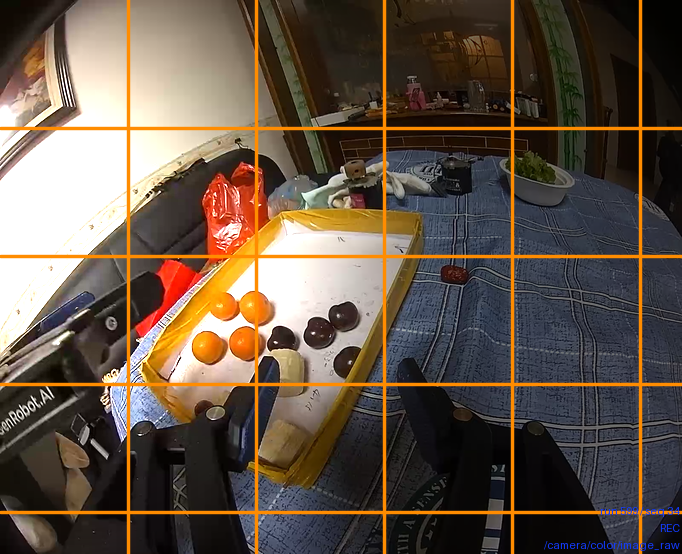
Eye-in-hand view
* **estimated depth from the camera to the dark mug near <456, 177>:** 39.4 cm
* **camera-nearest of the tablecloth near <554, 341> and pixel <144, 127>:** The tablecloth near <554, 341>
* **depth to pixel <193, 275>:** 77.1 cm
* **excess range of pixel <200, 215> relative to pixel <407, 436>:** 93.8 cm
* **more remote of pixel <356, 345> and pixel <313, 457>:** Pixel <356, 345>
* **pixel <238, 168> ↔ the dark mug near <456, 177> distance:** 70.7 cm
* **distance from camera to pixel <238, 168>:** 77.9 cm
